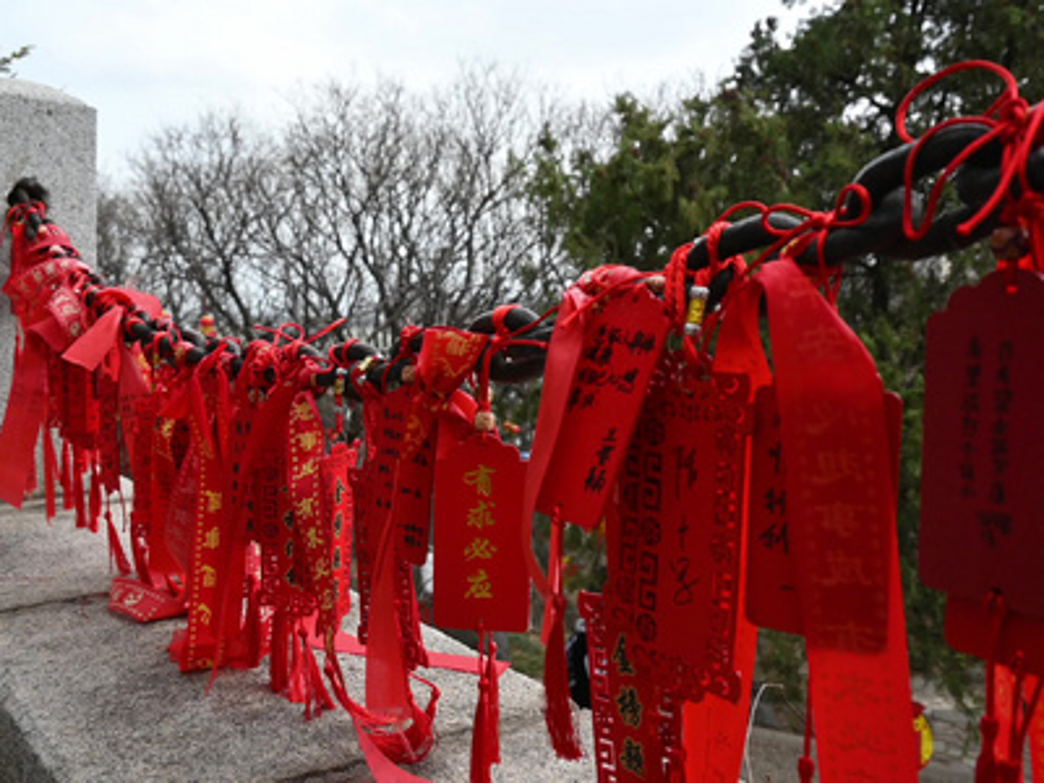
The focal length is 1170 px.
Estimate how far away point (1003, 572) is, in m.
0.374
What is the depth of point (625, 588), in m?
0.500
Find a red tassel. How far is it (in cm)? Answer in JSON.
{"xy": [557, 659], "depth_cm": 53.2}
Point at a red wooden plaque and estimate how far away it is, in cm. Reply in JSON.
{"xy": [1013, 447], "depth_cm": 37.5}
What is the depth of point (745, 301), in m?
0.456
